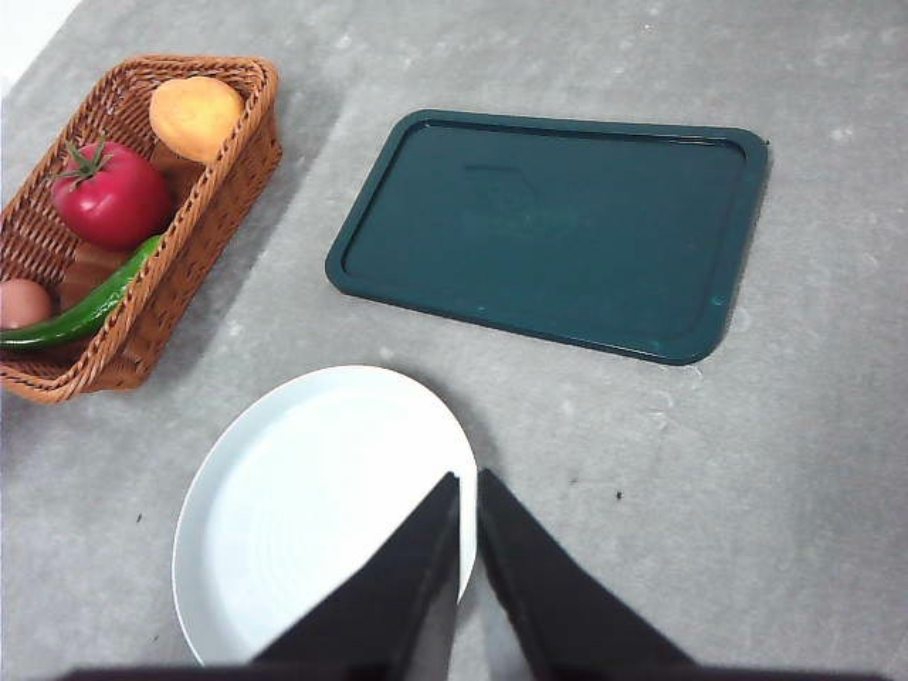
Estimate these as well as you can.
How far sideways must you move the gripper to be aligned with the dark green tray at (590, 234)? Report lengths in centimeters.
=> Maybe 7.8 cm right.
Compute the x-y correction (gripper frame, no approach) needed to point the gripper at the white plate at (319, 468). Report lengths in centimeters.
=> Go 8.7 cm left and 13.7 cm down.
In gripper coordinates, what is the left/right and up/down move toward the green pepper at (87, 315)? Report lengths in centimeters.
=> Move 26.6 cm left and 7.7 cm down.
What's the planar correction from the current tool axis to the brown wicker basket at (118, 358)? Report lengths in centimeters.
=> It's 22.9 cm left and 9.3 cm down.
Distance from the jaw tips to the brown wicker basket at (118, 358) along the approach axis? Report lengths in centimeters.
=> Roughly 28.6 cm ahead of the tips.
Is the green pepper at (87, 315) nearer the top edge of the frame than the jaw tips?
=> Yes.
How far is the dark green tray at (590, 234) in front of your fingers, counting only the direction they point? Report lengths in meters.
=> 0.290 m forward.
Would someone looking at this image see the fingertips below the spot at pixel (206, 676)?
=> No.
